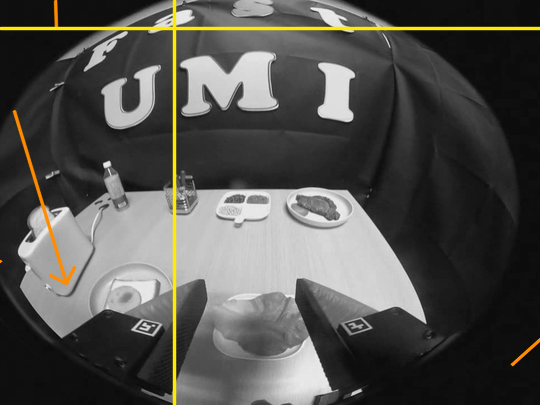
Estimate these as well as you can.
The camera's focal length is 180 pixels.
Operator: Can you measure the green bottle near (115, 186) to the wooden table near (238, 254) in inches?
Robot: Somewhere around 21.0 in.
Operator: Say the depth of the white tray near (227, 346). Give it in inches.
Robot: Somewhere near 6.6 in.
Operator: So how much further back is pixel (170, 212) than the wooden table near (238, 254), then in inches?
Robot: Just about 6.6 in.
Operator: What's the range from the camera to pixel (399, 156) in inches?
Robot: Maybe 24.3 in.
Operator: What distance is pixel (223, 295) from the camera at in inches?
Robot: Depth: 10.7 in.
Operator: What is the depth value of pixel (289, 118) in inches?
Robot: That's 23.7 in.
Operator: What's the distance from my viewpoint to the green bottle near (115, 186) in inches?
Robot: The camera is 19.3 in from the green bottle near (115, 186).
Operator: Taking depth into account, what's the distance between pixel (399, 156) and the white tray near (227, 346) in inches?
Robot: 34.4 in or so.
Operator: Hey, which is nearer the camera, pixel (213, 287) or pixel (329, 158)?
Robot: Pixel (213, 287) is nearer.
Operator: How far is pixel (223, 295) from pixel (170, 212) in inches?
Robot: Approximately 15.8 in.
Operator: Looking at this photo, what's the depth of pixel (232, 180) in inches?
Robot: The depth is 28.5 in.
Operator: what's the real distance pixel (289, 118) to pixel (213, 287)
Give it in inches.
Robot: Close to 25.0 in.
